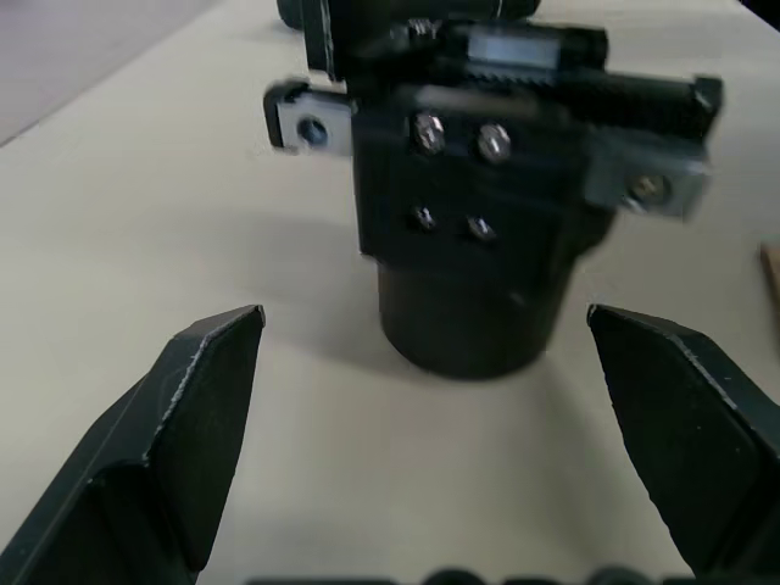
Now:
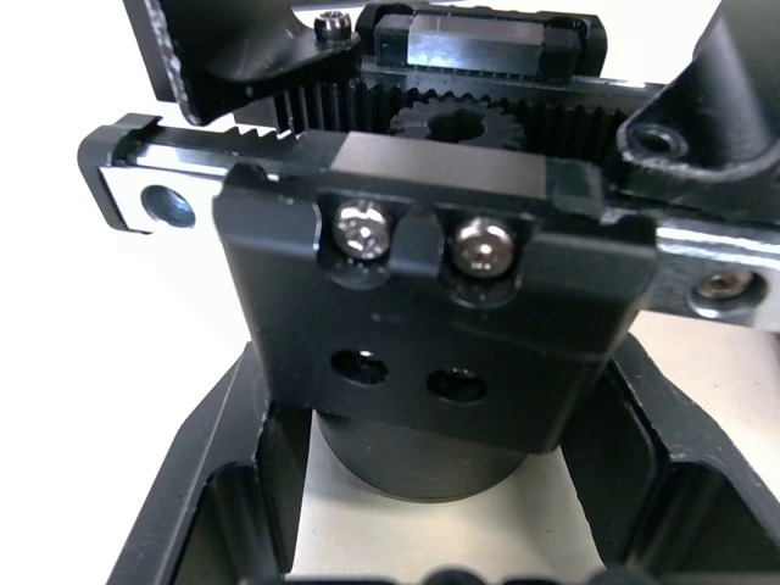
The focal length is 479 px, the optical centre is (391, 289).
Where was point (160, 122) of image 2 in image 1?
[309, 87]
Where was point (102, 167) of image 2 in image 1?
[278, 103]
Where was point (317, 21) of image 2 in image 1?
[410, 29]
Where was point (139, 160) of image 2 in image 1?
[299, 103]
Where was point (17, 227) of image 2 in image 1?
[152, 184]
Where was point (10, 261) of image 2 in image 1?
[149, 207]
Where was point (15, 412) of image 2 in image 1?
[162, 304]
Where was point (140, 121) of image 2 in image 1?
[297, 82]
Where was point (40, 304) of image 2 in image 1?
[174, 236]
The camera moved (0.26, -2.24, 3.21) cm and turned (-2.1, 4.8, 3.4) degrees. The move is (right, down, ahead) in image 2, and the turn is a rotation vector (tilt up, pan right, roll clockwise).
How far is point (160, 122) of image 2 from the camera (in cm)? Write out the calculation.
In image 1: (309, 87)
Lens distortion: small
Without the rotation = (309, 87) rotated by (2.1, -4.8, -3.4) degrees = (252, 68)
Disparity in x = 252 - 160 = 92 px
Pixels from centre = 252 - 391 = -139 px
Depth = (focal length * move right - pixels from centre * move ahead) / disparity = (479 * 0.26 - (-139) * 3.21) / 92 = (124.54 - (-446.19)) / 92 = 570.73 / 92 = 6.2 cm
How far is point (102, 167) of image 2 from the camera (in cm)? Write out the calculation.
In image 1: (278, 103)
Lens distortion: small
Without the rotation = (278, 103) rotated by (2.1, -4.8, -3.4) degrees = (221, 86)
Disparity in x = 221 - 102 = 119 px
Pixels from centre = 221 - 391 = -170 px
Depth = (focal length * move right - pixels from centre * move ahead) / disparity = (479 * 0.26 - (-170) * 3.21) / 119 = (124.54 - (-545.7)) / 119 = 670.24 / 119 = 5.6 cm
